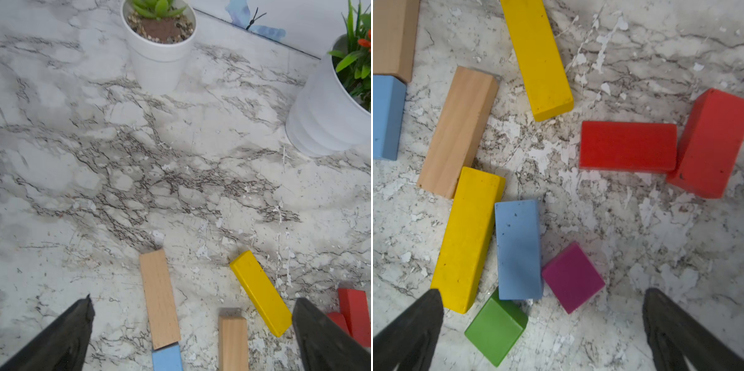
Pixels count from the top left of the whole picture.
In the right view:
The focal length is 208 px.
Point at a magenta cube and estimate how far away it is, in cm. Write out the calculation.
Location: (573, 275)
Edges: (552, 291), (591, 262)
Size in the image = √((591 - 552)² + (291 - 262)²) = 49 px
Physical size ≈ 3.1 cm
Depth = focal length × physical size / size in the image = 208 × 3.1 / 49 = 13.2 cm
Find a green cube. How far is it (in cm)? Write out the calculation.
Location: (496, 329)
Edges: (478, 314), (515, 342)
Size in the image = √((515 - 478)² + (342 - 314)²) = 46 px
Physical size ≈ 3.0 cm
Depth = focal length × physical size / size in the image = 208 × 3.0 / 46 = 13.6 cm
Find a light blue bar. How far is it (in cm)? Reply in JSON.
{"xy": [377, 116], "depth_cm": 16.0}
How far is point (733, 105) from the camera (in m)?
0.131
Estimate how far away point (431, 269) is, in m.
0.161
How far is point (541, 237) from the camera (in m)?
0.153
